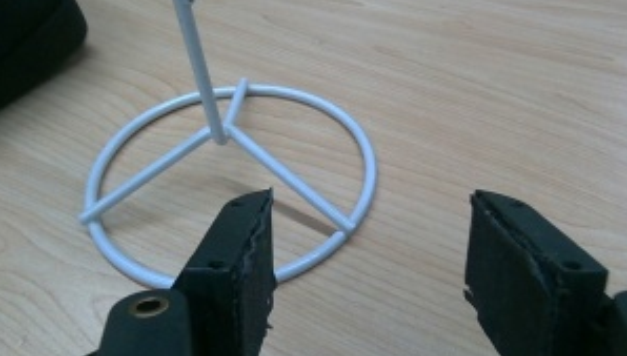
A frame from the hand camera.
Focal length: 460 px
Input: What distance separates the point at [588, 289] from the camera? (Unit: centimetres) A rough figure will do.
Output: Approximately 7 cm.
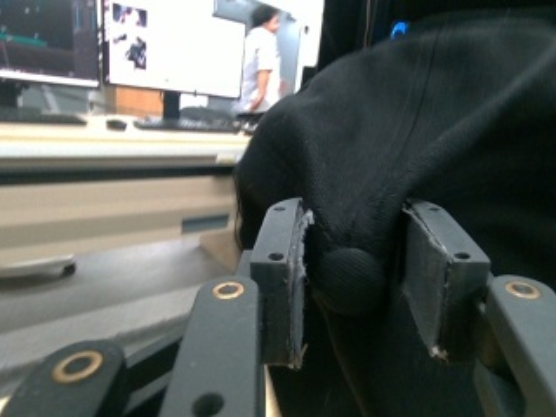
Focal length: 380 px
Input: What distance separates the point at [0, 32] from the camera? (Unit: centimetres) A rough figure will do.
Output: Approximately 144 cm.
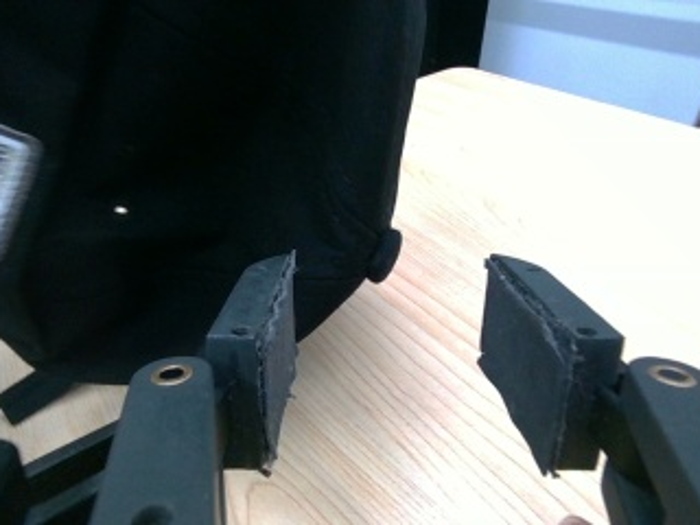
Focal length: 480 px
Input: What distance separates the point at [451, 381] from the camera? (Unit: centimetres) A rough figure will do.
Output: Approximately 22 cm.
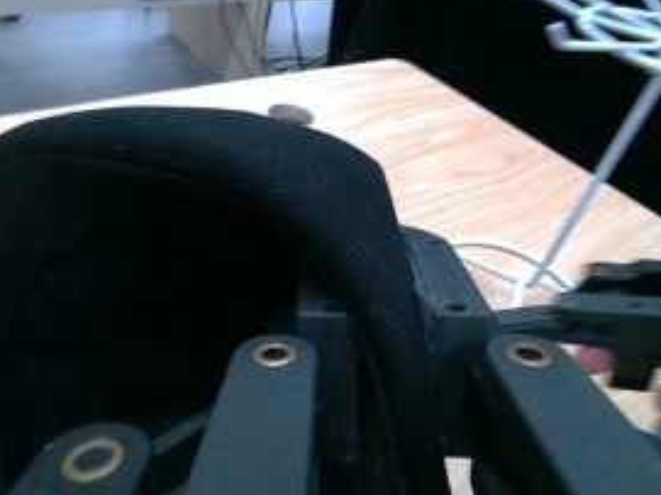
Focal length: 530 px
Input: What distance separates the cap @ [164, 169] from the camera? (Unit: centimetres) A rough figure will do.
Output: Approximately 9 cm.
